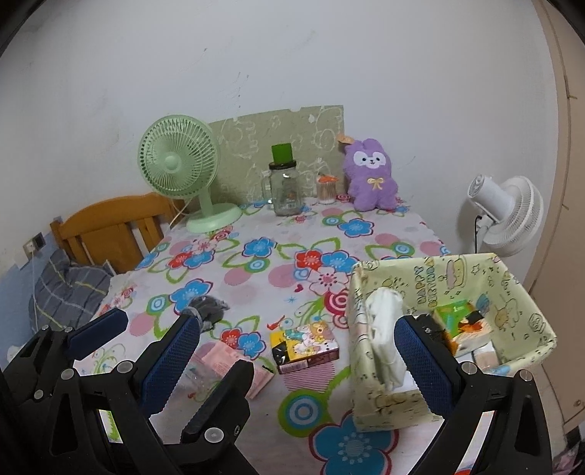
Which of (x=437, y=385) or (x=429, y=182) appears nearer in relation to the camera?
(x=437, y=385)

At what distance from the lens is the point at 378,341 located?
16.2cm

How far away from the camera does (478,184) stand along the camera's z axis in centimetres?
54.8

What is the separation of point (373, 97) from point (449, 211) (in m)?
0.485

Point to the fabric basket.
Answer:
[528, 317]

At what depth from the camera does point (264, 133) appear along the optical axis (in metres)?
0.658

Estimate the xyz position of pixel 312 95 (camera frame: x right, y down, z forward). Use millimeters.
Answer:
(56, -414, 595)

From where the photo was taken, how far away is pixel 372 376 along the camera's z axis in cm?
13.1

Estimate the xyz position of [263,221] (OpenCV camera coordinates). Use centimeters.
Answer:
(-7.6, -4.2, 61.6)

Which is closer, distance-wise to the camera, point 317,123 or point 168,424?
point 168,424

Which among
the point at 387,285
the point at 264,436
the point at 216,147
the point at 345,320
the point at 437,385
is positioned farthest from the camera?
the point at 216,147

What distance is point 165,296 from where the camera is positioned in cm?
38.4

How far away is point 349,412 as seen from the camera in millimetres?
184

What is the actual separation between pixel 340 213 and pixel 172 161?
43.3cm

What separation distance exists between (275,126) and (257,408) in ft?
2.224

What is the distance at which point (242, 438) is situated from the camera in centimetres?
16.8

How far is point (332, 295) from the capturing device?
34.3 centimetres

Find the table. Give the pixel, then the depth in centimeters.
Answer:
(260, 428), 17.8 centimeters

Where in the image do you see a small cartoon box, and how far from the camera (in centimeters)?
(304, 346), 24.4 centimeters

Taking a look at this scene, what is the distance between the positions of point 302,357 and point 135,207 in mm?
828
